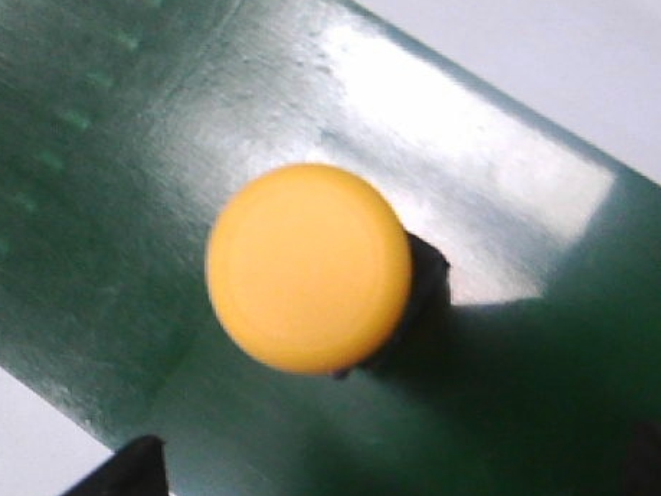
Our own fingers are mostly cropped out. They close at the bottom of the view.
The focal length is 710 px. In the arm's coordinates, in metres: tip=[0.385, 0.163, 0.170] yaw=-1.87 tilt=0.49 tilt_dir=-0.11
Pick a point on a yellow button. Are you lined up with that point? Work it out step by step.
Yellow button: pixel (307, 250)
Going straight down, the gripper lands at: (437, 440)
Error right in the image ~ -0.015 m
Error up in the image ~ 0.037 m
Image right, in the arm's axes = (cos(yaw), sin(yaw)) = (cos(-1.87), sin(-1.87)) = (-0.295, -0.956)
Image up, in the arm's axes = (-sin(yaw), cos(yaw)) = (0.956, -0.295)
Move = error right * image right + error up * image up = -0.015 * (-0.295, -0.956) + 0.037 * (0.956, -0.295) = (0.040, 0.003) m
Target = tip + move = (0.385, 0.163) + (0.040, 0.003) = (0.425, 0.166) m
Length of the move = sqrt(0.040**2 + 0.003**2) = 0.040 m
Lined up (within 0.02 m)? 0.040 >= 0.02, so no
